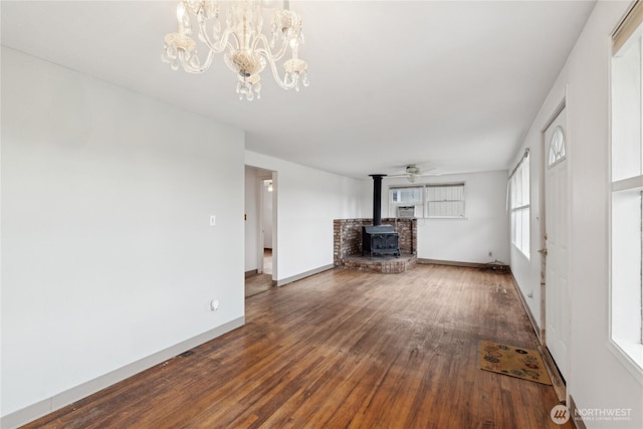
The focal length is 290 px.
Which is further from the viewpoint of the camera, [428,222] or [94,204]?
[428,222]

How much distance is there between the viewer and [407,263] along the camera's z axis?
7.01m

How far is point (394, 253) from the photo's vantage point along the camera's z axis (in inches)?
297

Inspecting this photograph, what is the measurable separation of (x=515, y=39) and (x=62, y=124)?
3037mm

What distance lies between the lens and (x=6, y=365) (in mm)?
1772

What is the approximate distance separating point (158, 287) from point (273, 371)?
127 cm

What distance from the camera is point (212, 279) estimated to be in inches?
122

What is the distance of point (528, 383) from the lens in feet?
7.36

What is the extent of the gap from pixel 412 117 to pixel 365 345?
244 centimetres

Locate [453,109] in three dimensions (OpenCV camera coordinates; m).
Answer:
(1.30, -1.04, 2.82)

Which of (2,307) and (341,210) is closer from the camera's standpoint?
(2,307)

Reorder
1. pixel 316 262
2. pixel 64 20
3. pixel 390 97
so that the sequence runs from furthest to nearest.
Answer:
1. pixel 316 262
2. pixel 390 97
3. pixel 64 20

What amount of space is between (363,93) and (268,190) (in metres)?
7.07

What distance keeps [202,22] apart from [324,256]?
6019mm

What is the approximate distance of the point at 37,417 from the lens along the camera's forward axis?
1875 millimetres

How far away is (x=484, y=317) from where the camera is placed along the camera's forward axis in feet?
12.2

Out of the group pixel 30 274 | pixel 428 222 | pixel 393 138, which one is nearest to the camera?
pixel 30 274

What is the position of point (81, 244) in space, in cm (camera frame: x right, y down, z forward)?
(-176, 22, 211)

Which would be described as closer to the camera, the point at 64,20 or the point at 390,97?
the point at 64,20

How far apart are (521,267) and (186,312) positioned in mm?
4722

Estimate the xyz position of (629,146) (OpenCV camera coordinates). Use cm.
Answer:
(135, -30, 126)

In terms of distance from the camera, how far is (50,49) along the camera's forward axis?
1829 mm

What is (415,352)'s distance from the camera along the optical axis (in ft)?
9.14
